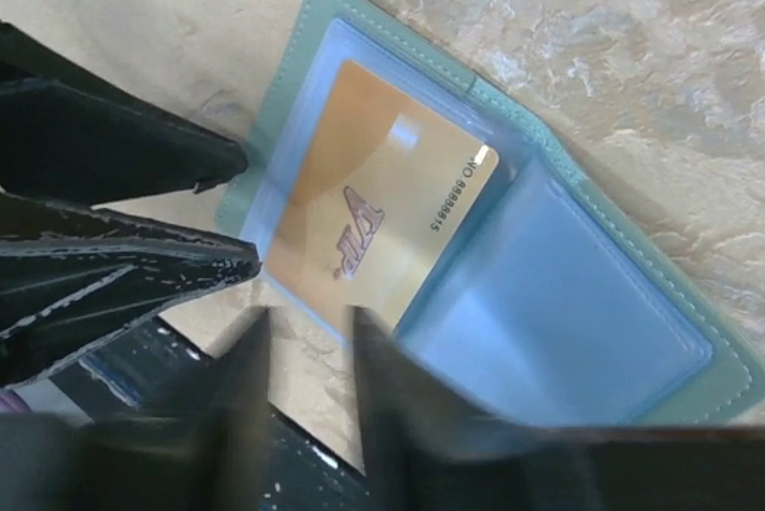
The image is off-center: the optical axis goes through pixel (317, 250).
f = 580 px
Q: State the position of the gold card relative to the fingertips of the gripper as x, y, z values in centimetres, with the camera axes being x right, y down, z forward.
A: (2.4, -3.9, 2.3)
